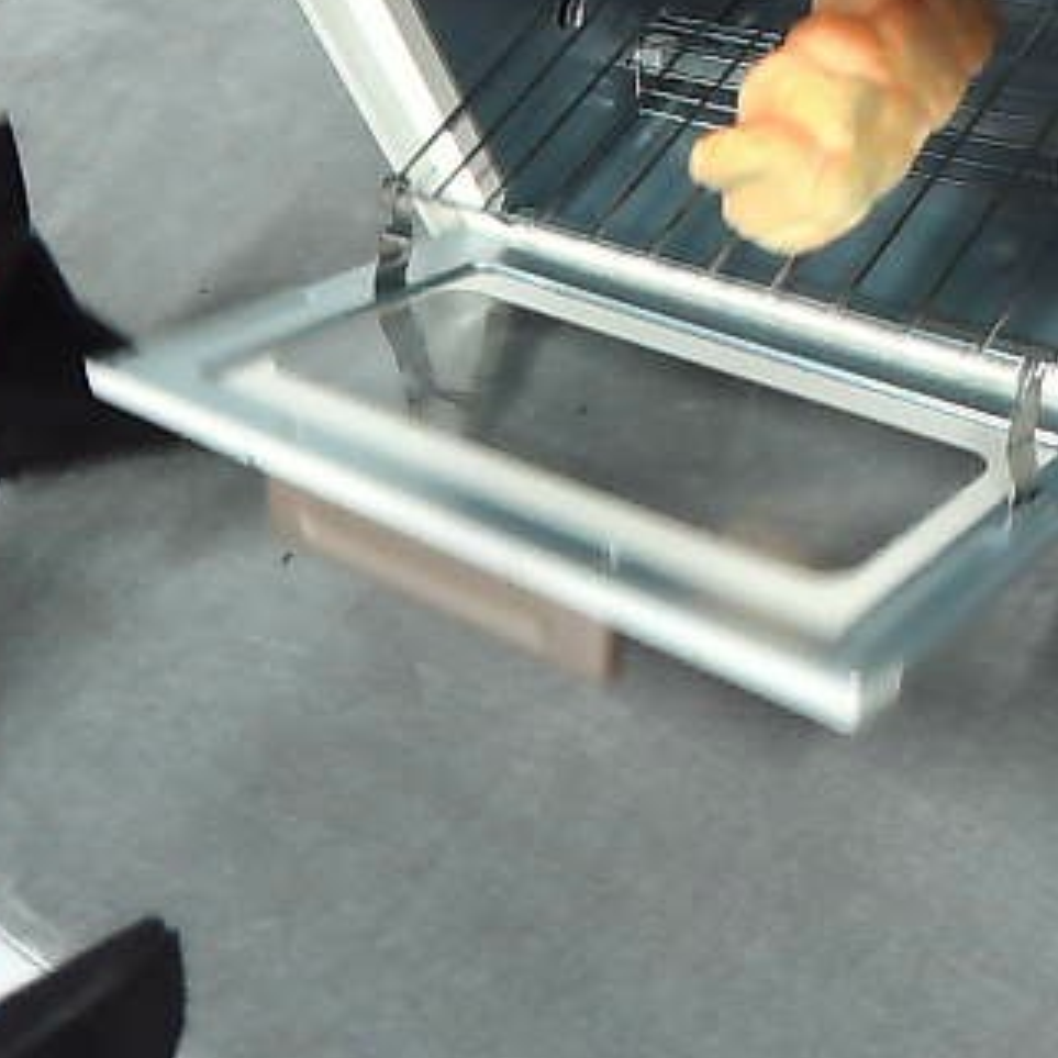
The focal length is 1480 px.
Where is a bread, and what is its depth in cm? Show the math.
Position in the image: (884, 51)
Edges: (782, 43), (919, 147)
Size in pixels = sqrt((919 - 782)^2 + (147 - 43)^2) = 172 px
Real size: about 4.8 cm
Distance = focal length * real size / size in pixels = 1480 * 4.8 / 172 = 41.3 cm
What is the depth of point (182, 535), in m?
0.58
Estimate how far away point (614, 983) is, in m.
0.42
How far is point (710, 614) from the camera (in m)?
0.36
